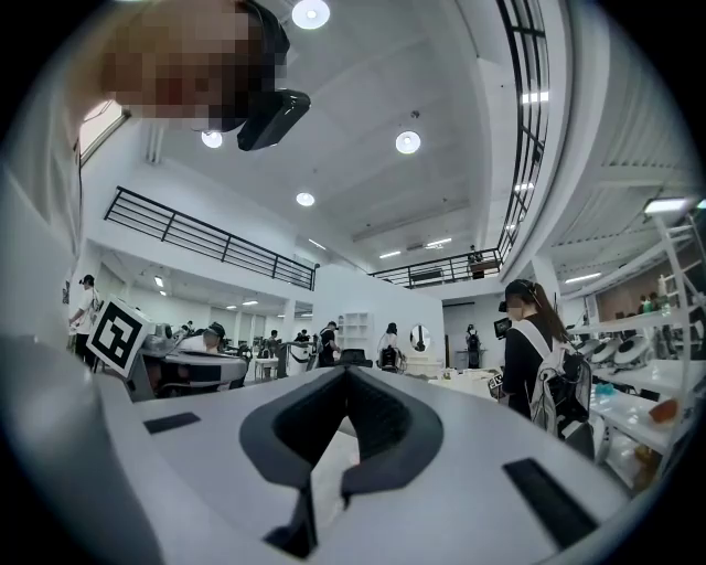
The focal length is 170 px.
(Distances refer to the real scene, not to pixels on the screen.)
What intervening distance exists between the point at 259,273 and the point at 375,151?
4627 millimetres

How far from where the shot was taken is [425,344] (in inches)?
133.39

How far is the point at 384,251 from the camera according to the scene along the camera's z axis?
8813 millimetres

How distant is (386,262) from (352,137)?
6.962 meters

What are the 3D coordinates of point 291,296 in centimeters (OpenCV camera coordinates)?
(-175.0, 31.9, 488.1)

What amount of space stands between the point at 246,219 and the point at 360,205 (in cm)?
390.8

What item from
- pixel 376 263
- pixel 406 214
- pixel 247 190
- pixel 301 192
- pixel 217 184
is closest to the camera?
pixel 217 184

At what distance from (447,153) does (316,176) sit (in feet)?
12.852

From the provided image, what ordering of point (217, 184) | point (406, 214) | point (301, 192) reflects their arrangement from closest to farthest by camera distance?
point (217, 184)
point (301, 192)
point (406, 214)

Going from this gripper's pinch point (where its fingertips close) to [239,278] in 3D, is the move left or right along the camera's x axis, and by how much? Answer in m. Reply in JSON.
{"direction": "left", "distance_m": 2.691}

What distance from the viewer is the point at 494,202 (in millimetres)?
4006

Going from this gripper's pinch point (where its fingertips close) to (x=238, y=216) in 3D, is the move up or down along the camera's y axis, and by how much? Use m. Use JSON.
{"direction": "up", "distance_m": 2.018}

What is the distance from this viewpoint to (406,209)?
582.5cm

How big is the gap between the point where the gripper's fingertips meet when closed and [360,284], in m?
4.515

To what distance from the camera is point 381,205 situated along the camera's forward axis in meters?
5.781

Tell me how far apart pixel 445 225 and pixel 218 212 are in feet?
26.899

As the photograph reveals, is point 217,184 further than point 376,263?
No

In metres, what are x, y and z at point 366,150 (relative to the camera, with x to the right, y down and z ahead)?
(0.469, -3.662, 3.761)

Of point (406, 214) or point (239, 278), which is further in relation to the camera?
point (406, 214)

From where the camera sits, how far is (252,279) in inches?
154.41

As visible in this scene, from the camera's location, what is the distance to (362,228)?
282.33 inches

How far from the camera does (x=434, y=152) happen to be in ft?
11.728

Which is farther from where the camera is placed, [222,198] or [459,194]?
[459,194]

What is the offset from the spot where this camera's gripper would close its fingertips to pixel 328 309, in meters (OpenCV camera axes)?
(-0.640, 0.670, 4.877)

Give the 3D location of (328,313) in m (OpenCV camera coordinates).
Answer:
(-0.642, 0.851, 4.937)

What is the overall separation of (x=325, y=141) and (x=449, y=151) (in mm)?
3368

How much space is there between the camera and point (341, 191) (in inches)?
204.87
